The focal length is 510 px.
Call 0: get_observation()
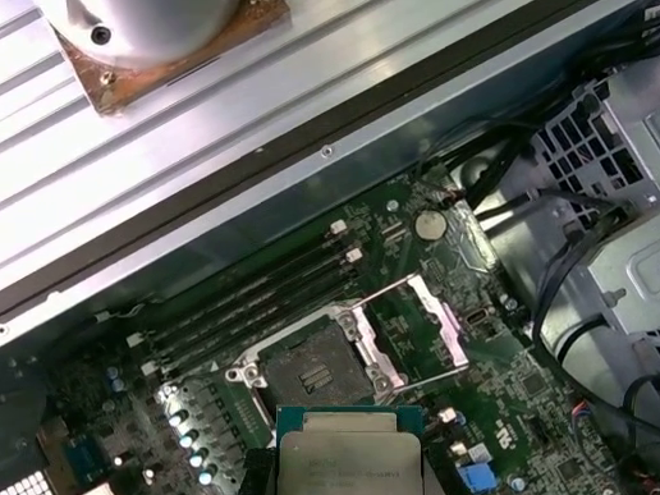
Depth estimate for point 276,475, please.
14.7 centimeters.

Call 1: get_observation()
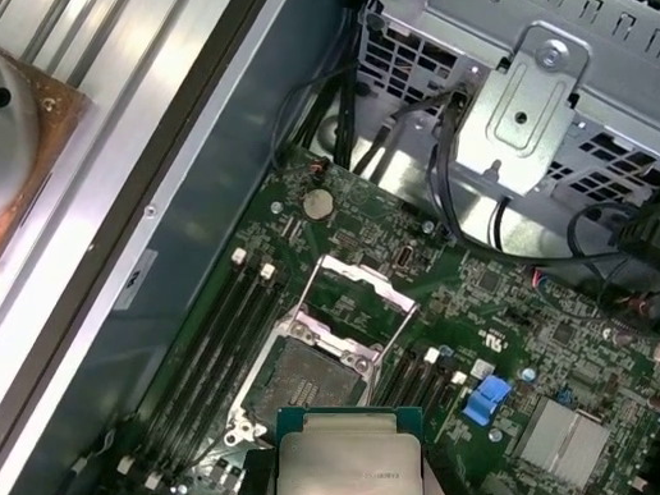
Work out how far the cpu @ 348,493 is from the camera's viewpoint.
14.7 centimeters.

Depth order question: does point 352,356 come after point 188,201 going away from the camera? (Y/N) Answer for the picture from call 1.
Y.

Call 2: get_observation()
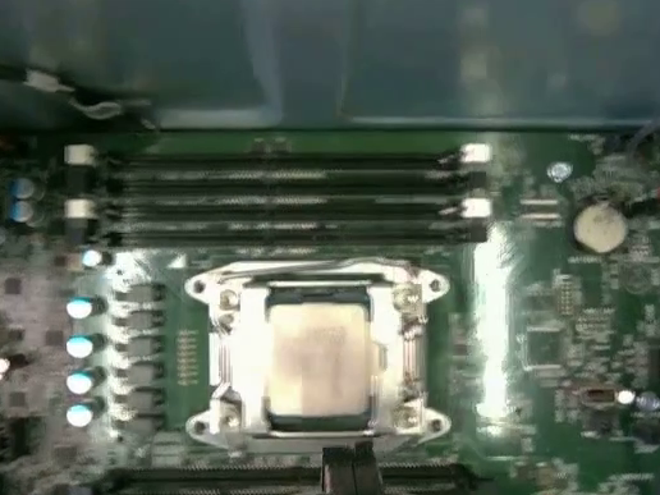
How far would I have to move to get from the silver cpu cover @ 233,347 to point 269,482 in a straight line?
5.5 centimeters.

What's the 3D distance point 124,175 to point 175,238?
3.2 centimeters.

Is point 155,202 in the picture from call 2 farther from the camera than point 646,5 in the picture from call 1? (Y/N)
N.

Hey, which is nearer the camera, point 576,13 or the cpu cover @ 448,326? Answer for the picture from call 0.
Point 576,13.

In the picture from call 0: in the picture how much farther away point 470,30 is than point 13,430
10.9 centimeters.

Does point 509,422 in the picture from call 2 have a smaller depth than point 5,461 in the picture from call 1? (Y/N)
N.

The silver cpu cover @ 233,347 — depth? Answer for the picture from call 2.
19.4 centimeters.

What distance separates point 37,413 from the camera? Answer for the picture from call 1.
17.7 centimeters.

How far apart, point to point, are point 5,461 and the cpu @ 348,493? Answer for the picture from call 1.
12.5 centimeters.

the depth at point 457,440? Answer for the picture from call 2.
20.1 centimeters.

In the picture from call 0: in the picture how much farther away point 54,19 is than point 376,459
18.5 centimeters.

